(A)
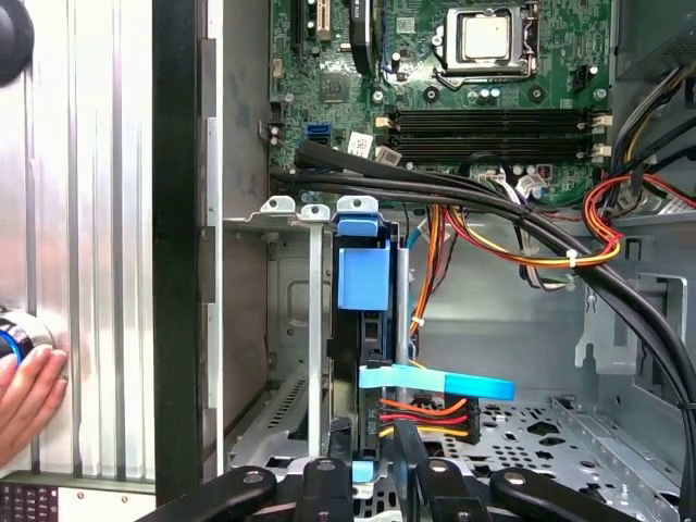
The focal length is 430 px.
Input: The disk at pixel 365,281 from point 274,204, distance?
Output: 0.052 meters
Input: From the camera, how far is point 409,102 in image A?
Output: 0.317 meters
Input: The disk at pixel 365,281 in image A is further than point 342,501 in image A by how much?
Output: 0.090 meters
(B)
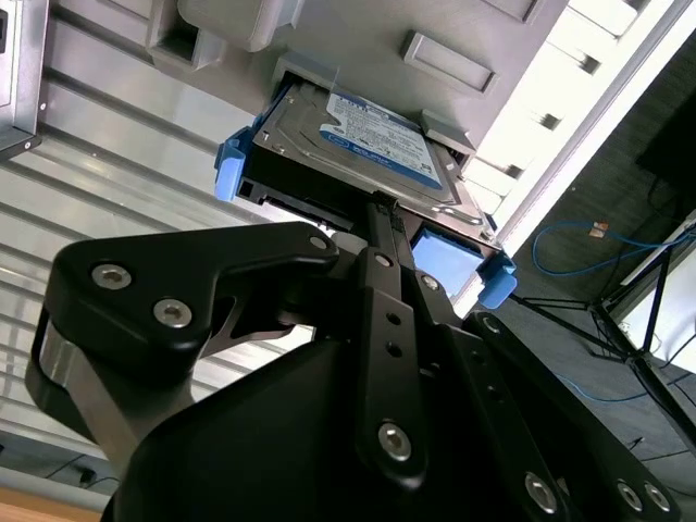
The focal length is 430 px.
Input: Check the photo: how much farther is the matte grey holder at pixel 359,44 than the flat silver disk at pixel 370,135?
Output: 0.052 meters
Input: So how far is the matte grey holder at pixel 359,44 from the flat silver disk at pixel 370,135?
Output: 0.088 meters
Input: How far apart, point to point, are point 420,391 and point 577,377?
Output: 1.710 meters
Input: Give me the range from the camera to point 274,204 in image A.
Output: 0.188 meters
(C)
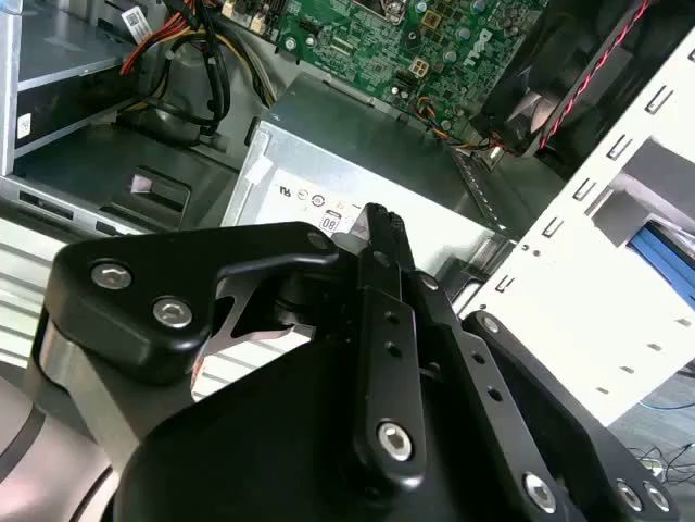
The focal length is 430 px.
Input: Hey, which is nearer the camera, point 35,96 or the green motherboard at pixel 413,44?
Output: point 35,96
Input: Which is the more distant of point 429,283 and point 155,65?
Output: point 155,65
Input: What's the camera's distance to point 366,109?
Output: 0.326 meters
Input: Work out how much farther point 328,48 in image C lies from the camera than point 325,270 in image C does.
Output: 0.200 meters
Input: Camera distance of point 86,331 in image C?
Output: 0.070 meters
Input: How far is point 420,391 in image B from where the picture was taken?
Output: 0.077 meters
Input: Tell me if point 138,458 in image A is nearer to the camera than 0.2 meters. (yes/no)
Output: no
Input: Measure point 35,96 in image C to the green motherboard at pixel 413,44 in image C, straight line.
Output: 0.234 meters
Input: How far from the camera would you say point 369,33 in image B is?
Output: 0.256 meters
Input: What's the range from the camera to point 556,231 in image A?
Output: 0.245 meters
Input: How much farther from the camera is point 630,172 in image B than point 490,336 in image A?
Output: 0.811 meters
